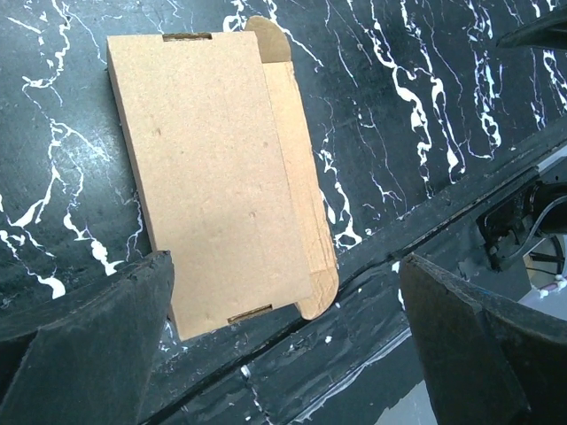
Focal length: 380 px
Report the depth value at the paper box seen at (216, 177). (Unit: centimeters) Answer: From the lens, the paper box seen at (216, 177) is about 24 centimeters away.
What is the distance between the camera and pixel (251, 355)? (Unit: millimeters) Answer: In this image, the depth of pixel (251, 355) is roughly 304 millimeters.
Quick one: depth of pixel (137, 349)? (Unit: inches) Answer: In this image, the depth of pixel (137, 349) is roughly 5 inches.
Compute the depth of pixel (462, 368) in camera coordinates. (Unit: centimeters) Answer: From the lens, pixel (462, 368) is about 10 centimeters away.
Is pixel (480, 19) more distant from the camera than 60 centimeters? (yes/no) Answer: no
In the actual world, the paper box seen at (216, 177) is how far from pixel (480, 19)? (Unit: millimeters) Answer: The distance separating the paper box seen at (216, 177) and pixel (480, 19) is roughly 386 millimeters.
